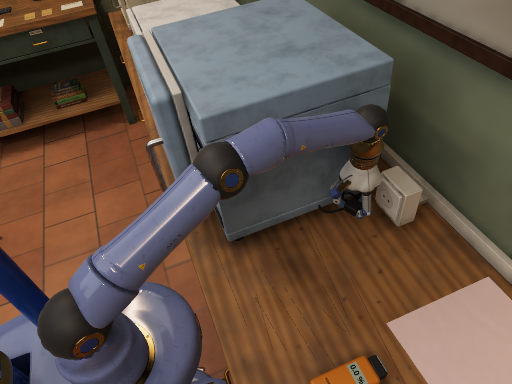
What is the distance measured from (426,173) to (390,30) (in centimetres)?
37.1

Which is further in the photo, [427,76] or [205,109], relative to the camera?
[427,76]

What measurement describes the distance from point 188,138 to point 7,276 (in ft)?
1.418

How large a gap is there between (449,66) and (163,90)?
601mm

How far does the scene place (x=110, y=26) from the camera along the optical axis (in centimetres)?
303.3

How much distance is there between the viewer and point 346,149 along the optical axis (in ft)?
2.978

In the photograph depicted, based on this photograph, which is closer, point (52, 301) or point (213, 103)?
point (52, 301)

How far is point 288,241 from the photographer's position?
96.9cm

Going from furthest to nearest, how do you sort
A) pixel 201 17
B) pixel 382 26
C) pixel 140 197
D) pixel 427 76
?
pixel 140 197 → pixel 201 17 → pixel 382 26 → pixel 427 76

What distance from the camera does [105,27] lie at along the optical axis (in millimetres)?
3024

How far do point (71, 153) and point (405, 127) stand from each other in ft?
8.026

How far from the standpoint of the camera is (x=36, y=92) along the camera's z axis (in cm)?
301.4

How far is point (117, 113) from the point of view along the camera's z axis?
3.086 m

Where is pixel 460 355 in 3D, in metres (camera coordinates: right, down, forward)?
(0.390, 0.312, 0.740)

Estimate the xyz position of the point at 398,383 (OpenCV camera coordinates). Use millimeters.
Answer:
(263, 354, 717)

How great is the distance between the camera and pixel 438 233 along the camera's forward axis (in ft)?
3.090

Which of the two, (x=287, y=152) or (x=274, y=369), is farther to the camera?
(x=274, y=369)

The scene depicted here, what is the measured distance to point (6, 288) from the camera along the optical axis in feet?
2.278

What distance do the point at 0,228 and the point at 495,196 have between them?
8.293 feet

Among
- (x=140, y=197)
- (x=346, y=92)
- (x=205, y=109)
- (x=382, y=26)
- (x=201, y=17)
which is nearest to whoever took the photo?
(x=205, y=109)

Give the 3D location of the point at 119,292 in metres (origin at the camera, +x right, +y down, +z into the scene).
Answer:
(-0.207, 0.153, 0.589)

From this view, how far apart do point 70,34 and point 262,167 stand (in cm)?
231.5

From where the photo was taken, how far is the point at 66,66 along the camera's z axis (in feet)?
10.170
